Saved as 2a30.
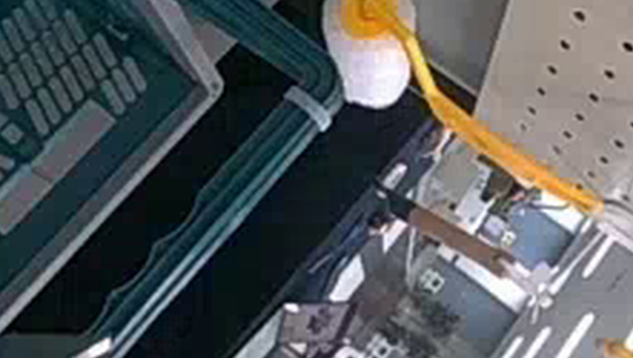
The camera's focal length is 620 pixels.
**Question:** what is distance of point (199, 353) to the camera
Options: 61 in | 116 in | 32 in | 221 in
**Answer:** 61 in

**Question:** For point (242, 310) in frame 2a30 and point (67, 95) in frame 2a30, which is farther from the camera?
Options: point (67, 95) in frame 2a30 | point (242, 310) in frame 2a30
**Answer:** point (242, 310) in frame 2a30

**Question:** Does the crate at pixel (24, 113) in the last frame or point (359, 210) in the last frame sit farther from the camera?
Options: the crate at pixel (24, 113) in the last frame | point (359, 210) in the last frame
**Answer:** point (359, 210) in the last frame

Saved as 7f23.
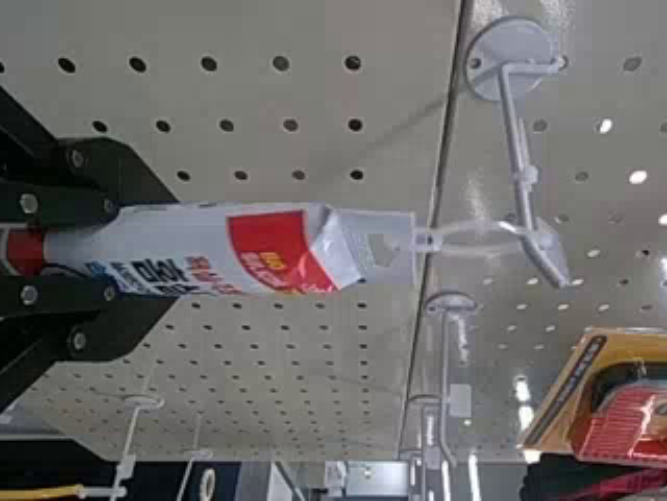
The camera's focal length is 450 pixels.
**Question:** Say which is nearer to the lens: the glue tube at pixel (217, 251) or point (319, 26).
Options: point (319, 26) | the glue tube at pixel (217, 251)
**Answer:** the glue tube at pixel (217, 251)

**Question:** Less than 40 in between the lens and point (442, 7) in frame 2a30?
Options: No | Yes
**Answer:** Yes

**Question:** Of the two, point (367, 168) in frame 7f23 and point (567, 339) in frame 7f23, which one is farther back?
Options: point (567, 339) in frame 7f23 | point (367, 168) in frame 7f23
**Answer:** point (567, 339) in frame 7f23

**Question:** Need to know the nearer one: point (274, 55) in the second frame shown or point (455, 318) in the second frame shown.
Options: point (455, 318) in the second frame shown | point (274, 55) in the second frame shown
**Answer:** point (274, 55) in the second frame shown

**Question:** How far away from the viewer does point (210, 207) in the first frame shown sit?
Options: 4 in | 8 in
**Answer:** 8 in

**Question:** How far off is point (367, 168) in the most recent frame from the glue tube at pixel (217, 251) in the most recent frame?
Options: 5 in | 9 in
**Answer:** 5 in

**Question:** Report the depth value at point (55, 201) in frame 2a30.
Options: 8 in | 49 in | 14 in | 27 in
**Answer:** 14 in

